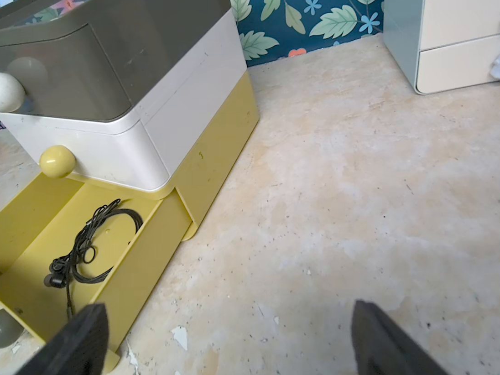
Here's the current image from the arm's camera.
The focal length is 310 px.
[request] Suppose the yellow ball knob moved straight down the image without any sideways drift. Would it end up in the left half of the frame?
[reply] Yes
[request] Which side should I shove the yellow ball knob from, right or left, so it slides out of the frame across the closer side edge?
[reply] Right
